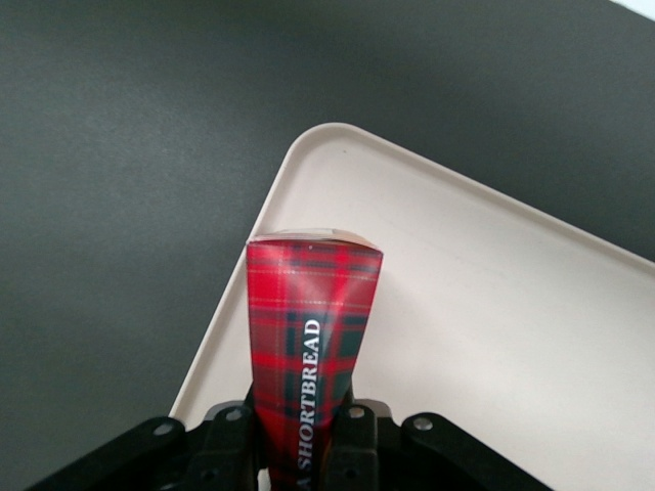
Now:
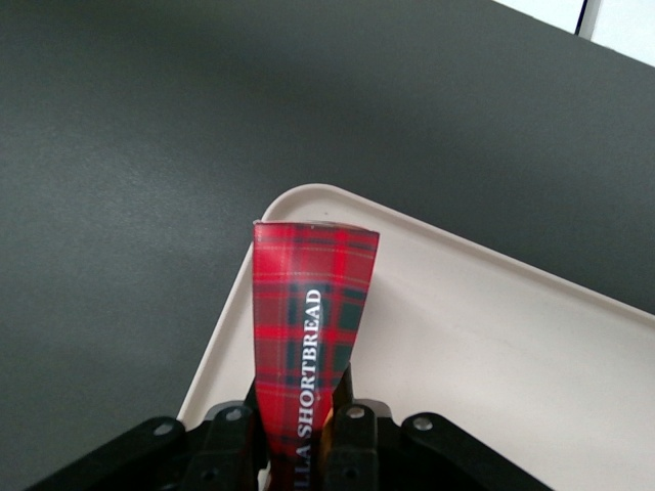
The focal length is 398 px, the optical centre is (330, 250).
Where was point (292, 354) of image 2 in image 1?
moved
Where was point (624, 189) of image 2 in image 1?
[622, 141]
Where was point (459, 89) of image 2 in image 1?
[473, 40]
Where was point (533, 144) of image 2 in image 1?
[540, 96]
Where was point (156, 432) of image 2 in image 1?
on the gripper
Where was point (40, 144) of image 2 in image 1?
[85, 77]
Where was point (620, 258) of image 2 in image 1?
[612, 205]
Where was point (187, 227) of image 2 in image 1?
[219, 159]
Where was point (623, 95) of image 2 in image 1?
[631, 51]
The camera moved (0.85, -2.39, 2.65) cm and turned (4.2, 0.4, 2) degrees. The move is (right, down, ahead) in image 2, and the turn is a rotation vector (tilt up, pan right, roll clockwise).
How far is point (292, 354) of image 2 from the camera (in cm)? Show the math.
Match in image 1: it moved, so can't triangulate
Estimated depth ≈ 11.5 cm
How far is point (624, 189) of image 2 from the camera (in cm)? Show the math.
Match in image 1: (622, 141)
Lens distortion: small
Without the rotation = (622, 141) rotated by (-4.2, -0.4, -2) degrees = (609, 162)
Parallax in y = 162 - 189 = -27 px
Pixels from centre = 162 - 250 = -88 px
Depth = (focal length * move down - pixels from centre * move ahead) / parallax = (398 * (-2.39) - (-88) * 2.65) / (-27) = (-951.22 - (-233.2)) / (-27) = -718.02 / (-27) = 26.6 cm
